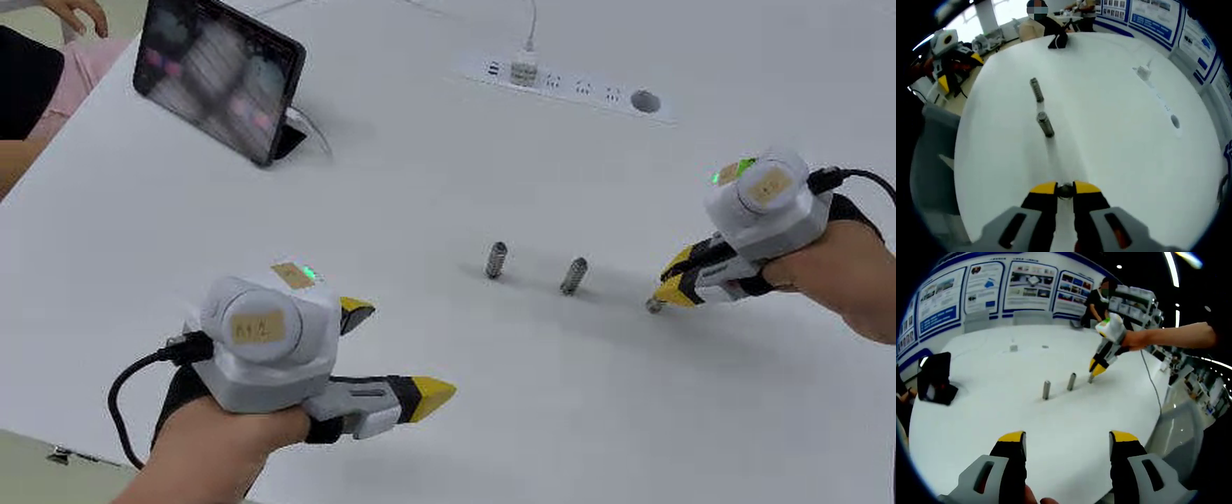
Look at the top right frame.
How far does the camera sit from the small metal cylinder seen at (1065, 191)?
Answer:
Around 9.9 centimetres.
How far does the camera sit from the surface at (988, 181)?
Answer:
Around 15.0 centimetres.
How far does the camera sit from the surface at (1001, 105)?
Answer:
Around 22.7 centimetres.
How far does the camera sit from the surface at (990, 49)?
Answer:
Around 142.0 centimetres.
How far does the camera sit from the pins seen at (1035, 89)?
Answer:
Around 18.6 centimetres.
